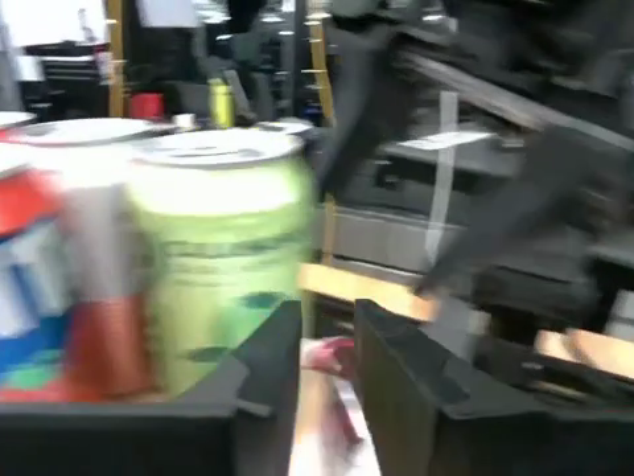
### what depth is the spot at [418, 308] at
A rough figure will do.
The camera is separated from the spot at [418, 308] by 55 cm.

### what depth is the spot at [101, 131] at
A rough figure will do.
The camera is separated from the spot at [101, 131] by 17 cm.

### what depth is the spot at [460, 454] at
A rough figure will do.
The camera is separated from the spot at [460, 454] by 5 cm.

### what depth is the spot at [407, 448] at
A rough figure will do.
The camera is separated from the spot at [407, 448] by 7 cm.

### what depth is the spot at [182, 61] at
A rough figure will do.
The camera is separated from the spot at [182, 61] by 287 cm.

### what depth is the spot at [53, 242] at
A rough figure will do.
The camera is separated from the spot at [53, 242] by 13 cm.

